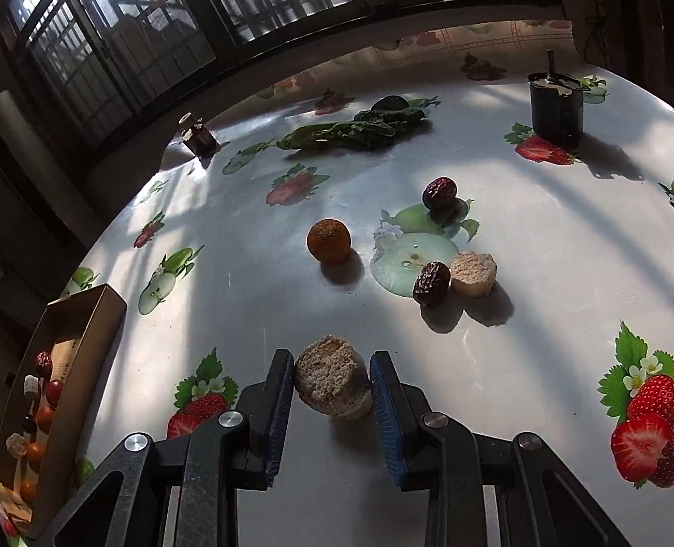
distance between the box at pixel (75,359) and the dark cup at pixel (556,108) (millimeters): 512
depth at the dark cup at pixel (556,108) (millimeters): 212
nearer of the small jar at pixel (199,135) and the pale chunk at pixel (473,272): pale chunk
